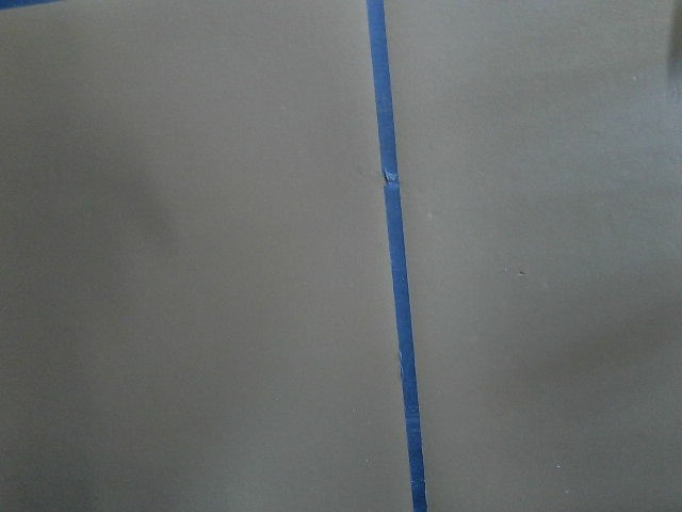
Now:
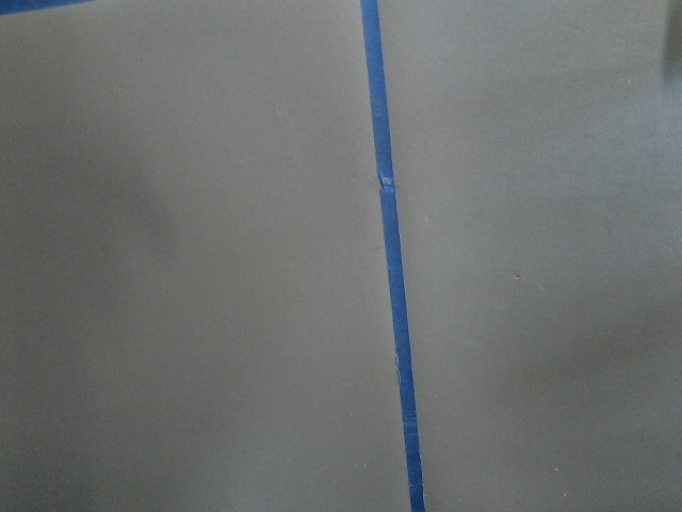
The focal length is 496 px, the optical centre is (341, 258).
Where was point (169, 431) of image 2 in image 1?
[172, 426]
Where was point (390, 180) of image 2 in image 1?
[394, 176]
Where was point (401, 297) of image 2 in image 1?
[404, 293]
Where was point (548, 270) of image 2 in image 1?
[552, 267]
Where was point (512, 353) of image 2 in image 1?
[515, 350]
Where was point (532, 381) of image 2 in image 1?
[535, 377]
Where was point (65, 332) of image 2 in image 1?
[68, 326]
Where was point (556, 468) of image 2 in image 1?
[558, 465]
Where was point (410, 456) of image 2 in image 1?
[413, 452]
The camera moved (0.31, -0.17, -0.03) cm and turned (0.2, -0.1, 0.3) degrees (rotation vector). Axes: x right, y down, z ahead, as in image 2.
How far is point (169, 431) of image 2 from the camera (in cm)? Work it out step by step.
In image 1: (172, 426)
Lens distortion: small
Without the rotation = (172, 426) rotated by (-0.2, 0.1, -0.3) degrees = (174, 429)
Disparity in x = 174 − 169 = 5 px, too small to triangulate
Estimated depth ≈ 35.3 cm
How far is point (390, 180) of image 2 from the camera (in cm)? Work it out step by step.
In image 1: (394, 176)
Lens distortion: small
Without the rotation = (394, 176) rotated by (-0.2, 0.1, -0.3) degrees = (394, 177)
Disparity in x = 394 − 390 = 4 px, too small to triangulate
Estimated depth ≈ 31.6 cm
